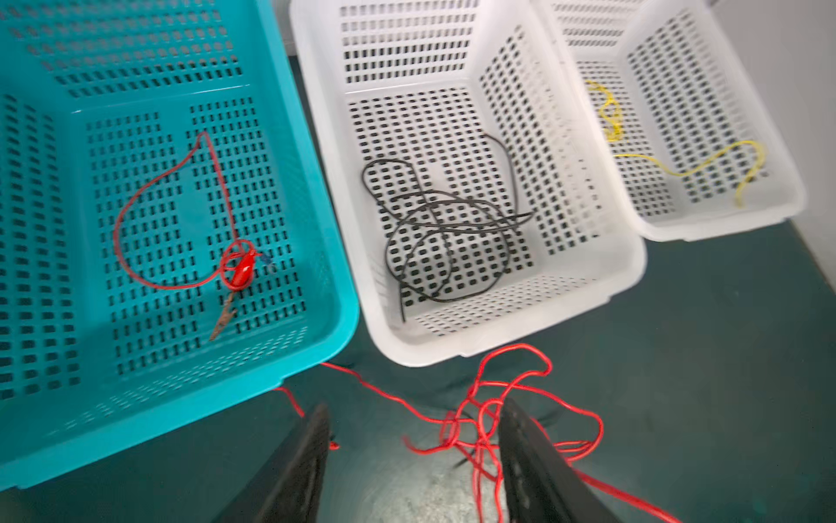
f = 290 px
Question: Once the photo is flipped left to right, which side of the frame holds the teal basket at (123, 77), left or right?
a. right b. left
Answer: a

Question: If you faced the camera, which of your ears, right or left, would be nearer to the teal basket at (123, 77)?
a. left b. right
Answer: b

